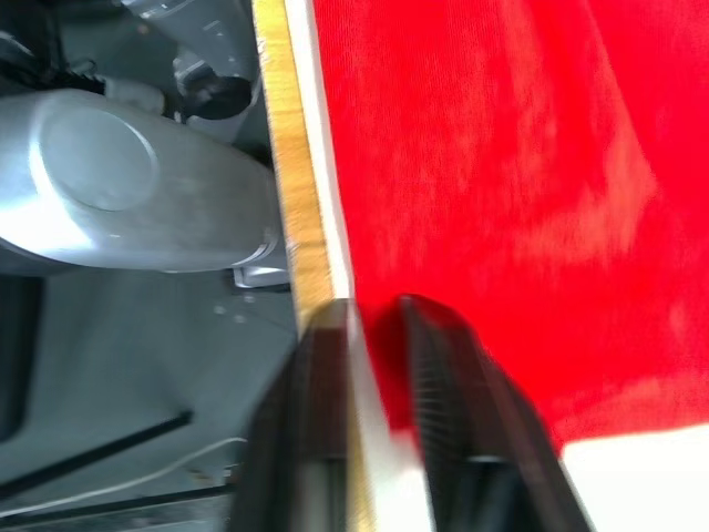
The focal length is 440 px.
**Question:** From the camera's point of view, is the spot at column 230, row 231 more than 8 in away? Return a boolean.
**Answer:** True

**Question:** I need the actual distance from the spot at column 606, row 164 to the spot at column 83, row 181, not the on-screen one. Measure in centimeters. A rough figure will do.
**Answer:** Going straight from the spot at column 606, row 164 to the spot at column 83, row 181 covers 22 cm.

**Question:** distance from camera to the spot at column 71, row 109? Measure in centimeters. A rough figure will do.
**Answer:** Relative to the camera, the spot at column 71, row 109 sits at a depth of 21 cm.

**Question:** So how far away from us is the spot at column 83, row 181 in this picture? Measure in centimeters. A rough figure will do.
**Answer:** From where the picture was taken, the spot at column 83, row 181 is about 21 cm away.

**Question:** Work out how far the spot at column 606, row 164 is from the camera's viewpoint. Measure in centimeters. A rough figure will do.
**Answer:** In this image, the depth of the spot at column 606, row 164 is roughly 11 cm.

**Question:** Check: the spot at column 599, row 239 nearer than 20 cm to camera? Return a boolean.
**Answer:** True

